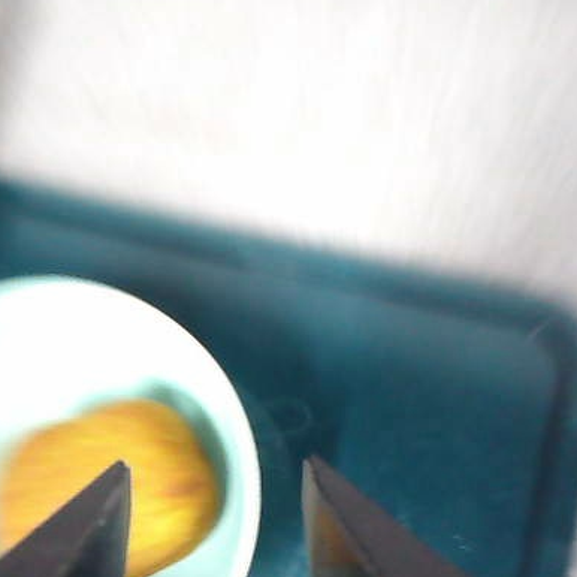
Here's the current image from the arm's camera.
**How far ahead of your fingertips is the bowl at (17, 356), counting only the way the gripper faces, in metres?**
0.107 metres

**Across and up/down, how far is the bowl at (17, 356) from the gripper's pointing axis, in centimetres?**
Left by 6.8 centimetres / down by 2.3 centimetres

